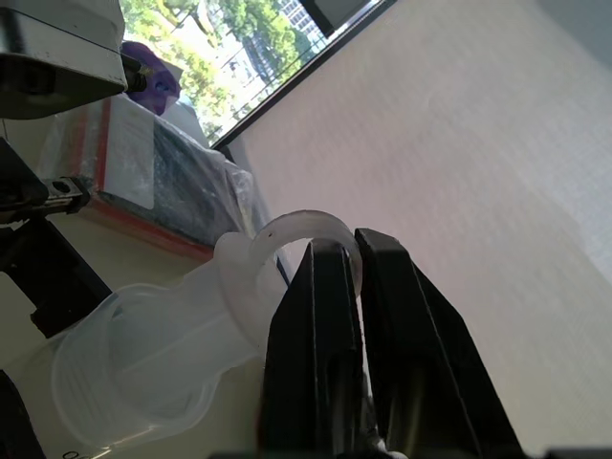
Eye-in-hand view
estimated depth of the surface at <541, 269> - 624mm
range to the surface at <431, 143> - 756mm
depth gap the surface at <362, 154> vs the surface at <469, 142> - 110mm
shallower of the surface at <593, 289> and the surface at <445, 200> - the surface at <593, 289>
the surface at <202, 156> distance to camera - 540mm
